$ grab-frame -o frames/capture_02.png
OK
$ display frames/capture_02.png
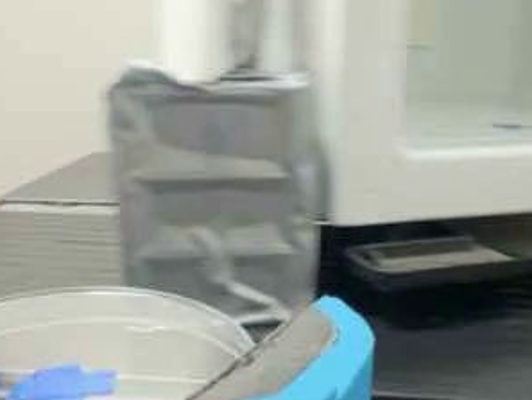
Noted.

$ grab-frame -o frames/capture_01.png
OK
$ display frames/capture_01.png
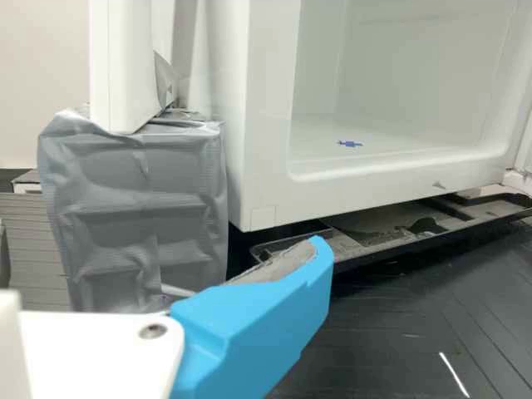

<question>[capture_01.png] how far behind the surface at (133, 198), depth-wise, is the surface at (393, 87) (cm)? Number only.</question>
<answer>28.4</answer>
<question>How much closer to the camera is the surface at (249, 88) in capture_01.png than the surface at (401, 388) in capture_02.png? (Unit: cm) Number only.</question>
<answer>9.4</answer>
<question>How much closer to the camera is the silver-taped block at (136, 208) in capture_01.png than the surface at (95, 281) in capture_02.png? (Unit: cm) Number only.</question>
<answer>23.3</answer>
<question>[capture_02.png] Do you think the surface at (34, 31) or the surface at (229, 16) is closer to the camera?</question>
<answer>surface at (229, 16)</answer>
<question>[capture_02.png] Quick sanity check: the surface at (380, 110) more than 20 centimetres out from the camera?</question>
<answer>yes</answer>
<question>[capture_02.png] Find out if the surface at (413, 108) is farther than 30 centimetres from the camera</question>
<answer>yes</answer>
